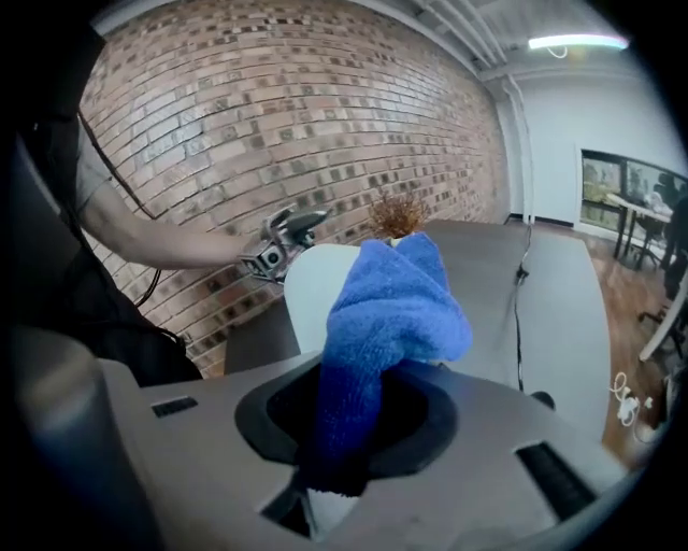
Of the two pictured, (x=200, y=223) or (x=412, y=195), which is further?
(x=412, y=195)

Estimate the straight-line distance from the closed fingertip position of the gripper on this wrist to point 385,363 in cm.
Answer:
4.1

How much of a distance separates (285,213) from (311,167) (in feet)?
1.225

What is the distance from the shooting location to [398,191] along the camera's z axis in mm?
733

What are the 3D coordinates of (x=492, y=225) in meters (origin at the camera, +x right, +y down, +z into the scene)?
(0.716, -0.233, 0.603)

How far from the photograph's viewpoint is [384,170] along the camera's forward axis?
664 mm

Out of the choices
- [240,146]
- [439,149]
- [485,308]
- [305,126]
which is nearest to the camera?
[485,308]

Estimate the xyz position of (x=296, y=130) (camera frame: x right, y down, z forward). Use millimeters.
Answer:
(-172, -504, 447)

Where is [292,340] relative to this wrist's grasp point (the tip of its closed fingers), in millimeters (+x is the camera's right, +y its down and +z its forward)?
(-129, 123, 288)

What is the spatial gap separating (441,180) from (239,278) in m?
1.243

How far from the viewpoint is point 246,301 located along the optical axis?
0.531 meters

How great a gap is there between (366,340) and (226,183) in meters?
0.591

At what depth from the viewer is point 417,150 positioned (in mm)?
727

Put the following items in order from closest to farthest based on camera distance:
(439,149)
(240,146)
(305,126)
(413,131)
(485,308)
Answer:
(485,308) < (240,146) < (305,126) < (413,131) < (439,149)

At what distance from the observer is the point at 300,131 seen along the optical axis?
1.493ft

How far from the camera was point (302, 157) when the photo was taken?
49.0 centimetres

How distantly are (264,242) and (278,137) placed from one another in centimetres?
45.4

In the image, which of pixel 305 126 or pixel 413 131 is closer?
pixel 305 126

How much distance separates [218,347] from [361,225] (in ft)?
2.551

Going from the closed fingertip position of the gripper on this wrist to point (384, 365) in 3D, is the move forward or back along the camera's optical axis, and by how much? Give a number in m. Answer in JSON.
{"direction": "back", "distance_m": 0.030}

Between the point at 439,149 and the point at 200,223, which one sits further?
the point at 439,149

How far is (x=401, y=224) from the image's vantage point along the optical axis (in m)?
0.512

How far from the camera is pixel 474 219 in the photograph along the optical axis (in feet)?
4.192

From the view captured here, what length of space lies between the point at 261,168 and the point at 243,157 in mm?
71

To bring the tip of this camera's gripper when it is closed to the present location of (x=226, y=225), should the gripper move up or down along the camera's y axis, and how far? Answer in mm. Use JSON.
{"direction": "up", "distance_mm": 207}

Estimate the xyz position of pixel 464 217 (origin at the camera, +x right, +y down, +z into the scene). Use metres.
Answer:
(1.029, -0.477, 1.161)

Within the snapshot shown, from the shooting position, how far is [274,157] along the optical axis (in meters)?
0.447
